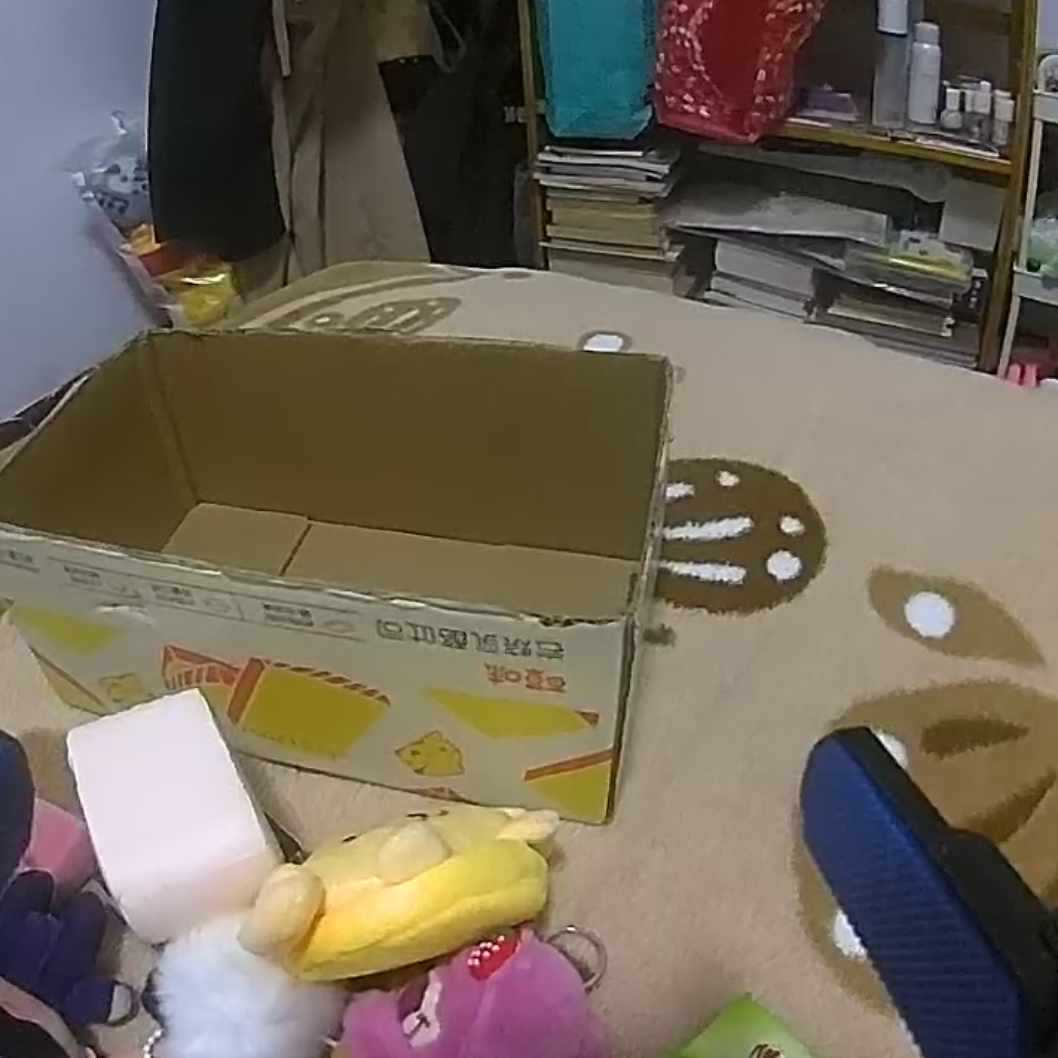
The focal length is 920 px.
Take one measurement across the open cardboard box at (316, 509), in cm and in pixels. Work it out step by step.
Actual size ≈ 18.4 cm
Endpoints: (278, 765), (343, 333)
Size in the image = √((343 − 278)² + (765 − 333)²) = 437 px
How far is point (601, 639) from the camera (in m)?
0.253
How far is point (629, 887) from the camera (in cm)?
29.2
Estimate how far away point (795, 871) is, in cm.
28.4
